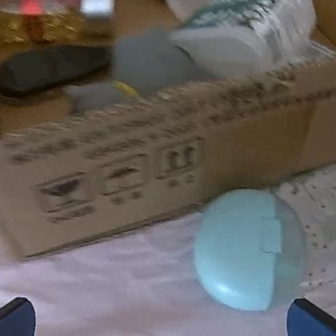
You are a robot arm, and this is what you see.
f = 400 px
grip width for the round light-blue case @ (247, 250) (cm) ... 5.1
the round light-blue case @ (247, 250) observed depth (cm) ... 16.7
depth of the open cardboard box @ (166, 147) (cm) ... 15.4
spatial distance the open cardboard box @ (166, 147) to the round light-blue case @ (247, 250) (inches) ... 2.2
